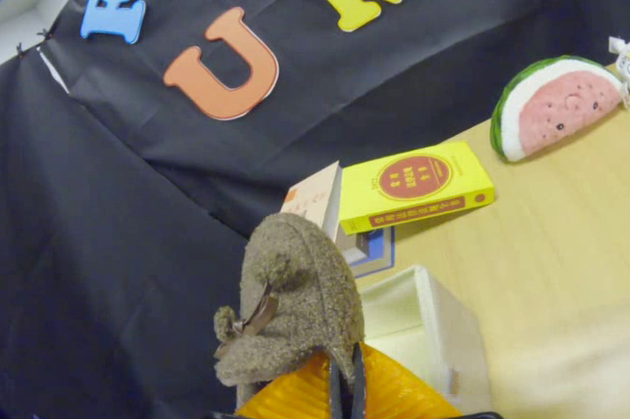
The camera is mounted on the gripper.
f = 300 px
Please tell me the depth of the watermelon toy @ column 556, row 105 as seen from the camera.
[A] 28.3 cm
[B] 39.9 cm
[B]
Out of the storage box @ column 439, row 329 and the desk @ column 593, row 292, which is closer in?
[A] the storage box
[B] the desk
[A]
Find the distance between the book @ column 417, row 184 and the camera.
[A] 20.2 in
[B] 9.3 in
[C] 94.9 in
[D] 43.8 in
[A]
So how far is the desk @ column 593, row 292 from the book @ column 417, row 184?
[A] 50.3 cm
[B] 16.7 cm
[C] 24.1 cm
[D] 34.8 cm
[D]
